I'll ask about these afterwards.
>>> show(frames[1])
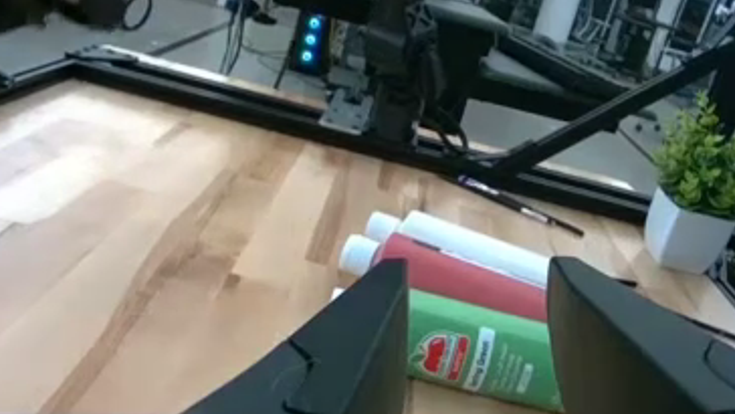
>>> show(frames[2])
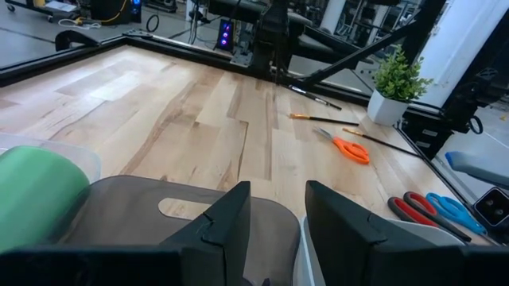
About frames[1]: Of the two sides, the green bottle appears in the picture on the right.
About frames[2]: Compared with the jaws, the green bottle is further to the left in the image.
